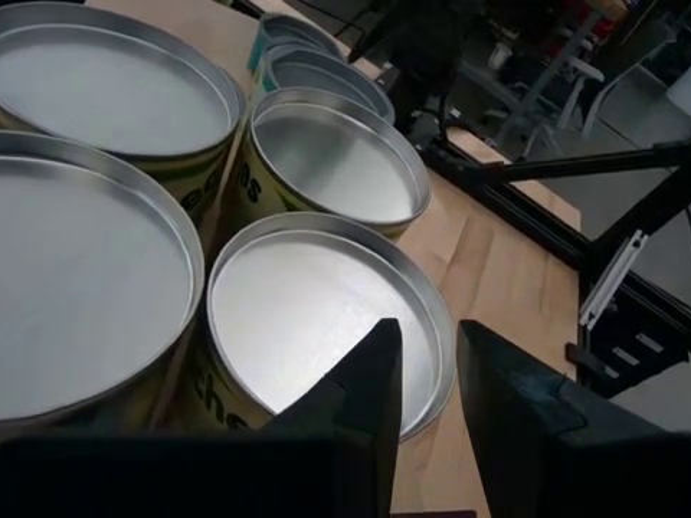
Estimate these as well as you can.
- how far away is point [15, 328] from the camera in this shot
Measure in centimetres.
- ~9.3cm.
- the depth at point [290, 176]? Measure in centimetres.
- ~14.8cm.
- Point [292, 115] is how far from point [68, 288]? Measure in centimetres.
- ~9.8cm.
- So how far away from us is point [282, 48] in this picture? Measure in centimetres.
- ~21.6cm.
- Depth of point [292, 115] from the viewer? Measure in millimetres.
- ~170mm.
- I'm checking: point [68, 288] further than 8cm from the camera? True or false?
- True.
